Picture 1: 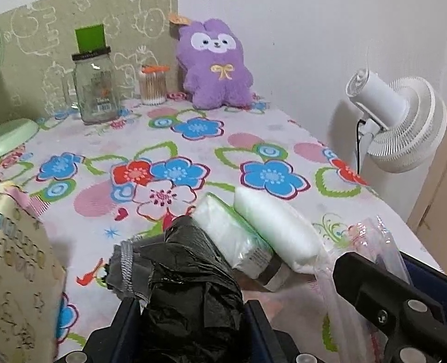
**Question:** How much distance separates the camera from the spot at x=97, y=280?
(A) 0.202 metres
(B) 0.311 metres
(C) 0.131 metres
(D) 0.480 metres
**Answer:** A

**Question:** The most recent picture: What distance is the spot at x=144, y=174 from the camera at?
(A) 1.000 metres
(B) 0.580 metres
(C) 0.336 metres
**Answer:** C

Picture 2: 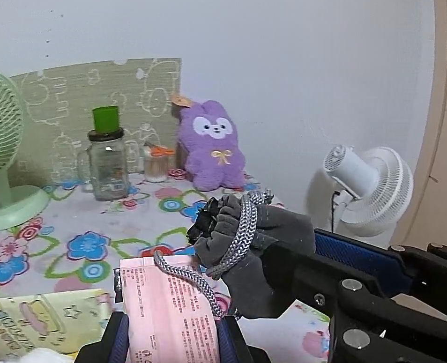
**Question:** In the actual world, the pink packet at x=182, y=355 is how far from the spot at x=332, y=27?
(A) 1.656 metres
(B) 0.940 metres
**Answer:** B

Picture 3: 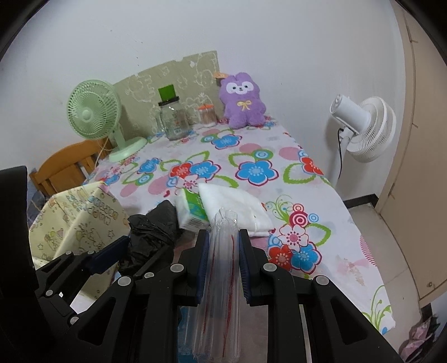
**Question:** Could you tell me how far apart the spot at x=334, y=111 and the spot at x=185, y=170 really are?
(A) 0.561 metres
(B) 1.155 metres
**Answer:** A

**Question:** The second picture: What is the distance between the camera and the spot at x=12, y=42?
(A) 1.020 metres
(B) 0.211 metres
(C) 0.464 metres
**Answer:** C

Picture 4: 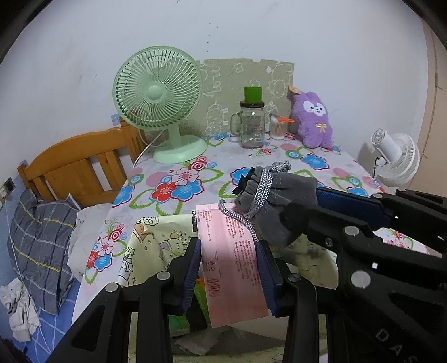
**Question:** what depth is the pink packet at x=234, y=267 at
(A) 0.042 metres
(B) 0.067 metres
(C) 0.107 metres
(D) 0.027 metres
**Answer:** C

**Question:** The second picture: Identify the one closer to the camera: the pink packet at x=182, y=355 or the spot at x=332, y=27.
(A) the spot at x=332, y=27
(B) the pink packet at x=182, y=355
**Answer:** B

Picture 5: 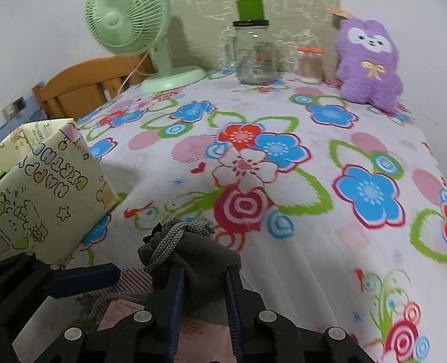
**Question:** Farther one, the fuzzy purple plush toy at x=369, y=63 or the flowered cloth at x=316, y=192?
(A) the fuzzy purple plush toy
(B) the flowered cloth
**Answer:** A

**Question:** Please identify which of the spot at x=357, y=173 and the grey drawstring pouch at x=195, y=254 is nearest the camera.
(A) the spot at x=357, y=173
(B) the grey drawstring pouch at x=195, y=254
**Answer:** B

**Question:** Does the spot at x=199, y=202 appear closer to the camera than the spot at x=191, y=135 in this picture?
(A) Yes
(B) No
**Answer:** A

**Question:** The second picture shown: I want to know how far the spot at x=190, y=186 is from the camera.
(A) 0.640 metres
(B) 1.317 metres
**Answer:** A

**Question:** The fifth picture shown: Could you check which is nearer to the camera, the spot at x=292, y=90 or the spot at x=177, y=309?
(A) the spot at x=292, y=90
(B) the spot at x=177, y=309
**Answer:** B

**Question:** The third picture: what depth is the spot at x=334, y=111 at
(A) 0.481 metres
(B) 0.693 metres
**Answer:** A

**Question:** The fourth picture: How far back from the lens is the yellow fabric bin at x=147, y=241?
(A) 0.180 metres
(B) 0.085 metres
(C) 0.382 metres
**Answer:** A

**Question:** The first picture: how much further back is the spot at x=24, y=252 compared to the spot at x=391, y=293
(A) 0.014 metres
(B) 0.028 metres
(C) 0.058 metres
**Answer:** C

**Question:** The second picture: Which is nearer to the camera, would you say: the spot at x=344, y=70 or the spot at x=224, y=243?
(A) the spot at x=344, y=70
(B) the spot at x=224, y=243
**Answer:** B

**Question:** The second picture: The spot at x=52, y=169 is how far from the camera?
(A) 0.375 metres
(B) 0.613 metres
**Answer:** B

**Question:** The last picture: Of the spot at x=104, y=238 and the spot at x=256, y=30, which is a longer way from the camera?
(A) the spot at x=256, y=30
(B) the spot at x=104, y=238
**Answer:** A

